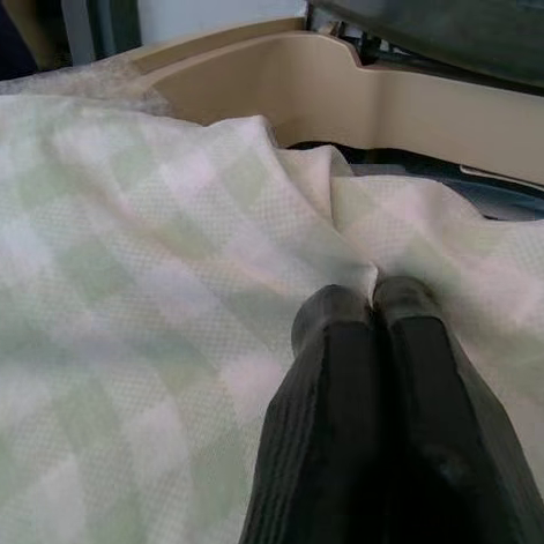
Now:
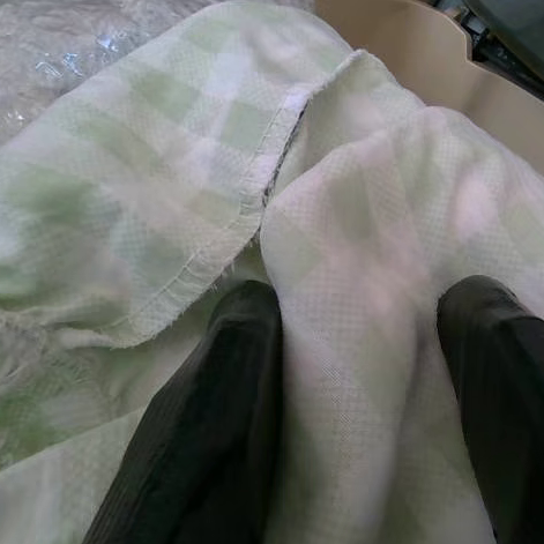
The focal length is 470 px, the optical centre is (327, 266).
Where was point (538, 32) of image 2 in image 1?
[412, 17]
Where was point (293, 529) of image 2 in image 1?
out of view
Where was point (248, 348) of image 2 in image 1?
on the gripper
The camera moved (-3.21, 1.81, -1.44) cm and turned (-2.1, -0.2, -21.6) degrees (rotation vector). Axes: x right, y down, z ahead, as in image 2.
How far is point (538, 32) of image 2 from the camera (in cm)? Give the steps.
In image 1: (412, 17)
Lens distortion: small
Corrected for the turn = (412, 17) rotated by (2.1, 0.2, 21.6) degrees = (506, 45)
Parallax in x = 506 − 538 = -32 px
Pixels from centre = 506 − 327 = 179 px
Depth = (focal length × move right − pixels from centre × move ahead) / parallax = (470 × (-3.21) − 179 × (-1.44)) / (-32) = (-1508.7 − (-257.76)) / (-32) = -1250.94 / (-32) = 39.1 cm
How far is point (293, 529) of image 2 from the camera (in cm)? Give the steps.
In image 1: out of view, so can't triangulate
Depth by eye ≈ 6.8 cm
